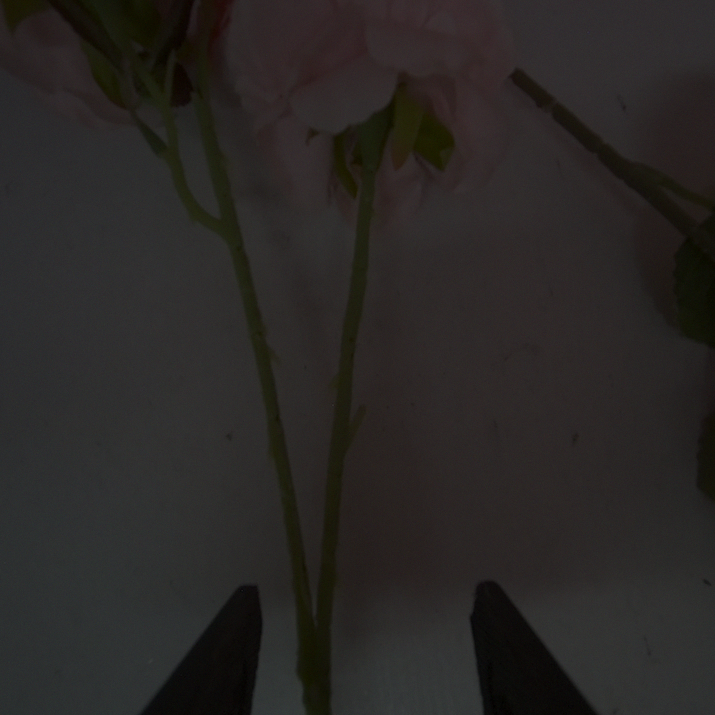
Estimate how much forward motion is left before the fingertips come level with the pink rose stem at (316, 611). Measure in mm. About 19 millimeters.
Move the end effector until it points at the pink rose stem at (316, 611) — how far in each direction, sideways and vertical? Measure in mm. Left 17 millimeters and down 28 millimeters.
